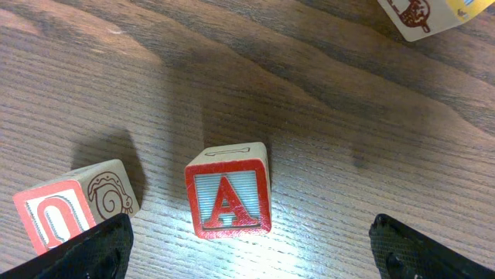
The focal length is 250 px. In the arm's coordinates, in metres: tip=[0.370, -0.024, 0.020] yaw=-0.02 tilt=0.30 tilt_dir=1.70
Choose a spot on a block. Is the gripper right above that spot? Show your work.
Block: pixel (227, 177)
Where the gripper would land: (247, 228)
Offset right in the picture: about -0.007 m
Offset up in the picture: about 0.021 m
Picture right, in the arm's axes = (cos(yaw), sin(yaw)) = (cos(-0.02), sin(-0.02)) = (1.000, -0.020)
Picture up, in the arm's axes = (-sin(yaw), cos(yaw)) = (0.020, 1.000)
Move = offset right * picture right + offset up * picture up = -0.007 * (1.000, -0.020) + 0.021 * (0.020, 1.000) = (-0.007, 0.021) m
Target = tip + move = (0.370, -0.024) + (-0.007, 0.021) = (0.363, -0.003) m
Distance to move = sqrt((-0.007)^2 + 0.021^2) = 0.022 m
Lined up (within 0.02 m)? 0.022 >= 0.02, so no
